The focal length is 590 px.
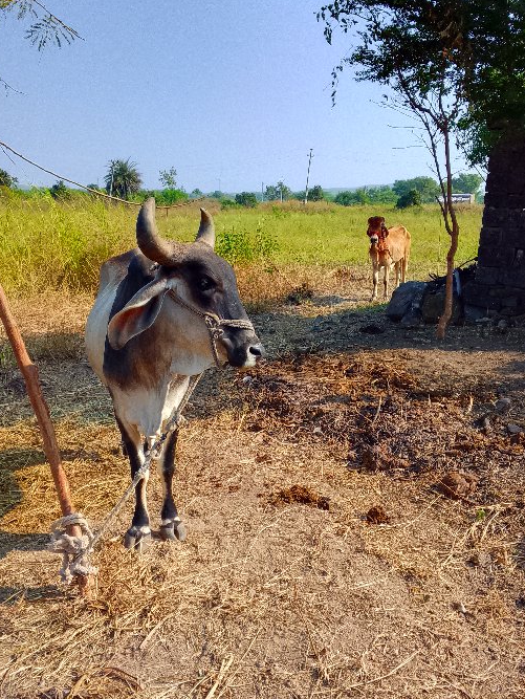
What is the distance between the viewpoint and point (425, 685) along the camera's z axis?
236 cm

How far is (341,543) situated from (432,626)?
2.53 feet

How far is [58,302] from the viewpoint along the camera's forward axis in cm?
916

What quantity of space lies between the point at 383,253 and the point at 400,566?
7225 millimetres

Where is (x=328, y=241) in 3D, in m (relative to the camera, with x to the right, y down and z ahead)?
(2.09, -3.42, 18.74)

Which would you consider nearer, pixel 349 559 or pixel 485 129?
pixel 349 559

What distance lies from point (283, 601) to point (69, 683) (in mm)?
1029

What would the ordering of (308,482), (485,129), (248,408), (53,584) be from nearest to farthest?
(53,584) → (308,482) → (248,408) → (485,129)

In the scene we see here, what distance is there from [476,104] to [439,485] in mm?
4816

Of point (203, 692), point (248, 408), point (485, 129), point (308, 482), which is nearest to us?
point (203, 692)

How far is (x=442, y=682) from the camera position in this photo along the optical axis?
238cm

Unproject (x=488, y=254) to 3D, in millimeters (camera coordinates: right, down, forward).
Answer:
(3080, -1295, 8017)

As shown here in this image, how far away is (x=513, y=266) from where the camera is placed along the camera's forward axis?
25.7 ft

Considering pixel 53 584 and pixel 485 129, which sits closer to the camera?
pixel 53 584

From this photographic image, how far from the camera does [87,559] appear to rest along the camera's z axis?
262cm

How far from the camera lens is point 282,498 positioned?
3.87m

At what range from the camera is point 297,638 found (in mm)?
2610

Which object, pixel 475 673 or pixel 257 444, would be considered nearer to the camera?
pixel 475 673

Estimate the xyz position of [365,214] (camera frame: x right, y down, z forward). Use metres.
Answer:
(5.83, -7.66, 33.58)

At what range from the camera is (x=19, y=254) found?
31.9 feet

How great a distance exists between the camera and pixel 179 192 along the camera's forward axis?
36396 millimetres

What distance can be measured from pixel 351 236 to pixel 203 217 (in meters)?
18.5

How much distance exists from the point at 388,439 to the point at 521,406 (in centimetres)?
128
